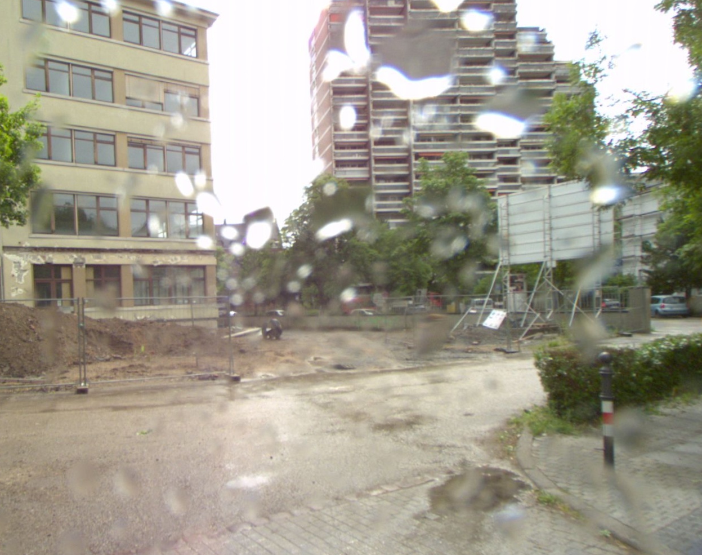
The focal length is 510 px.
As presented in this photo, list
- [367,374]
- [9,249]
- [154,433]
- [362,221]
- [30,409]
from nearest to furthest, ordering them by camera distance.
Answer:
[154,433], [30,409], [367,374], [9,249], [362,221]

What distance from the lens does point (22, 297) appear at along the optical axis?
2448 cm

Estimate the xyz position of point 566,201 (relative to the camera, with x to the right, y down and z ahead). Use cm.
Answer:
(918, -326, 2702)

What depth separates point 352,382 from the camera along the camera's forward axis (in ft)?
37.0

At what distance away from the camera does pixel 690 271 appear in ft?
152

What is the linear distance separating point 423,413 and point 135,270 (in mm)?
27803

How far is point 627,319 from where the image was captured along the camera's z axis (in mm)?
25414

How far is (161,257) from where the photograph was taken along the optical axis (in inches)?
1198

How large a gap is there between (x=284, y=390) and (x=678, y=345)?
6115 millimetres

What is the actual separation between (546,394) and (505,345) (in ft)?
38.9

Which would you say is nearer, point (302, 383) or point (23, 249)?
point (302, 383)

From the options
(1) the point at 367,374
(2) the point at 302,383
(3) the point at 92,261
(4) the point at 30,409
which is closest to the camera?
(4) the point at 30,409

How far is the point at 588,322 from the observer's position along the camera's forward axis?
87.2 feet

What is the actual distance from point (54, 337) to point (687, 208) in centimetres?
1656

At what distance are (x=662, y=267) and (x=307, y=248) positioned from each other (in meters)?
27.3

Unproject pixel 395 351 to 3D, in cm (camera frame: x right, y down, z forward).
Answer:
(130, 259, 1848)

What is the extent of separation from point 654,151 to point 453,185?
87.1 feet

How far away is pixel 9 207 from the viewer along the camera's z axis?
12.2m

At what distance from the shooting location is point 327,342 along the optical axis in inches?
920

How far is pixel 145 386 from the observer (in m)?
11.3

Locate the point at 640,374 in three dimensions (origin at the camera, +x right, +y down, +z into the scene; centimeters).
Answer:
(374, 137, 811)

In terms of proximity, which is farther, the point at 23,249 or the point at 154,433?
the point at 23,249

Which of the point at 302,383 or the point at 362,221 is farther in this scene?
the point at 362,221
